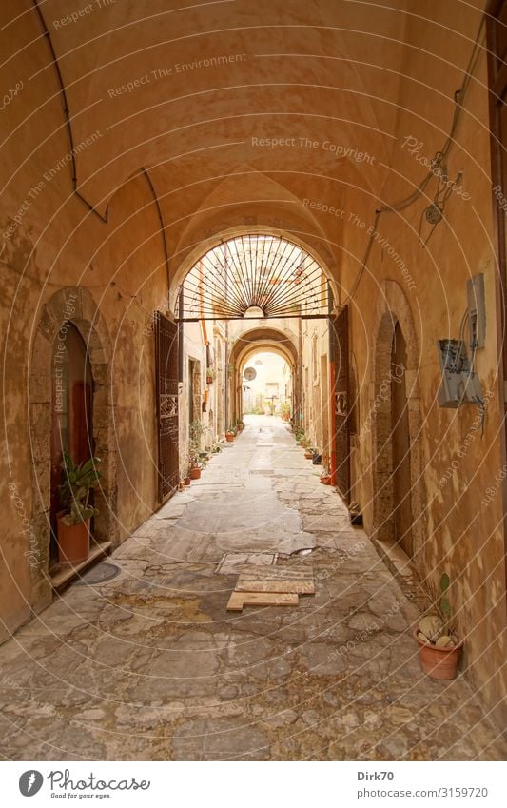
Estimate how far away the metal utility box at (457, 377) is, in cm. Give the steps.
Endpoints: (454, 338), (454, 408)
Physical size ≈ 37.2 cm
Size in pixels = 408 - 338 = 70 px
Focal length ≈ 460 px
Distance = focal length × physical size / size in pixels = 460 × 37.2 / 70 = 244.5 cm
